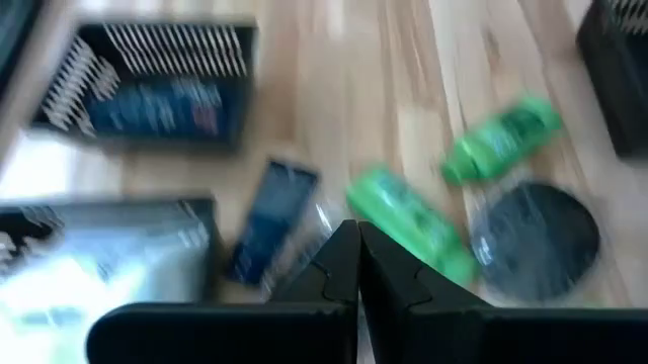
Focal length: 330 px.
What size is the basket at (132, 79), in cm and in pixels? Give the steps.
Actual span: about 15.2 cm
Edges: (54, 77), (251, 84)
Apparent span = sqrt((251 - 54)^2 + (84 - 77)^2) = 197 px
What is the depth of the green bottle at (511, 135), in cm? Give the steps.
Actual span: about 9.9 cm
Edges: (444, 178), (554, 109)
Apparent span = sqrt((554 - 444)^2 + (178 - 109)^2) = 130 px
Depth = focal length * actual span / apparent span = 330 * 9.9 / 130 = 25.1 cm
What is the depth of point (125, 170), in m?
0.273
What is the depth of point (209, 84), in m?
0.273
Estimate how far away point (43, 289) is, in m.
0.180
